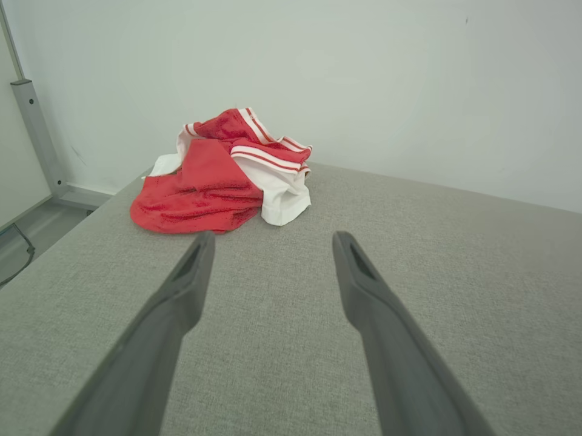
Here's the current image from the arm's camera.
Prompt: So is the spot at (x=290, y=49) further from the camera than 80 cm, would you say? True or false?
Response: False

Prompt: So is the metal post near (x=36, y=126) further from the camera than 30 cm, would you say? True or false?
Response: True

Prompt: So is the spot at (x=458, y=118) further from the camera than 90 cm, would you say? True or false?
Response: False

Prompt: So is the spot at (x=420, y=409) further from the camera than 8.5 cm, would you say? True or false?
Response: False

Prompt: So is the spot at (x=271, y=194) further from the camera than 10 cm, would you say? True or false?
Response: True

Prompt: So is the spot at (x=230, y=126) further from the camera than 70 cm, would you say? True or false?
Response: False

